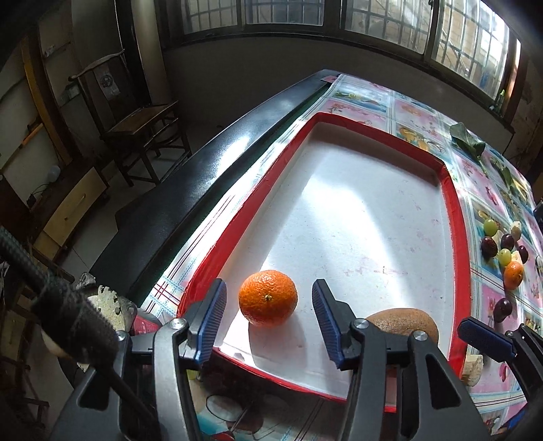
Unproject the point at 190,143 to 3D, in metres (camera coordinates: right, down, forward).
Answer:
(-0.642, -0.702, 1.526)

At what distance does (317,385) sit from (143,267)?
159 millimetres

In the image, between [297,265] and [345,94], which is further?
[345,94]

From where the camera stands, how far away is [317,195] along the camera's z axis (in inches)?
7.84

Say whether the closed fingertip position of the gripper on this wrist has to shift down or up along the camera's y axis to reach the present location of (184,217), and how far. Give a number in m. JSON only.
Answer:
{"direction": "up", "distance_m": 0.045}

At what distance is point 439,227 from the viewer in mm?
178

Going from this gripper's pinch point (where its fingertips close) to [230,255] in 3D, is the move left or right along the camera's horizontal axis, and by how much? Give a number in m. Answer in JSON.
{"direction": "left", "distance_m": 0.029}

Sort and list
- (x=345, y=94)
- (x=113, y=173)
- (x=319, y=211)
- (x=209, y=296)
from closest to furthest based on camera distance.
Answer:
(x=209, y=296), (x=319, y=211), (x=345, y=94), (x=113, y=173)

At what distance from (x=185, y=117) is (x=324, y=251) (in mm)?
1951

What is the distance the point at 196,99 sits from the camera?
4.669 feet

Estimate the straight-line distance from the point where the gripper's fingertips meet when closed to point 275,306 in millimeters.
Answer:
21

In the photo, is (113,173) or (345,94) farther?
(113,173)

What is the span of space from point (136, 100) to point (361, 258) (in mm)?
1681

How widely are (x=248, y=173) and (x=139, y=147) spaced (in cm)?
107.0

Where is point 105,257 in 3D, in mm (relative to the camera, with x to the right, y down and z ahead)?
(-159, 27, 156)

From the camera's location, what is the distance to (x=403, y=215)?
18.5cm

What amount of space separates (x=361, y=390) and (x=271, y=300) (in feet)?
0.239

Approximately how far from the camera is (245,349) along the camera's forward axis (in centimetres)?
12.4

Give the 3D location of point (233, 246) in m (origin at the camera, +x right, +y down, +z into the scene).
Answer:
(-0.027, 0.013, 0.156)

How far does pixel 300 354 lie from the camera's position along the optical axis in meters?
0.121

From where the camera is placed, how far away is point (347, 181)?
0.693 ft

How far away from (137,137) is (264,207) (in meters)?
1.099

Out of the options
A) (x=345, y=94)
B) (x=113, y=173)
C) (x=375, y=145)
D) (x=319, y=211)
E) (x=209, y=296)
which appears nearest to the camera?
(x=209, y=296)

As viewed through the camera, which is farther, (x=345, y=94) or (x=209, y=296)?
(x=345, y=94)

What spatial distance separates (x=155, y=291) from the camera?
5.77 inches

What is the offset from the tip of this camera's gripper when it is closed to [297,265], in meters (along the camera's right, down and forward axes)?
(0.022, -0.007, 0.028)

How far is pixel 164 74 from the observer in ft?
3.917
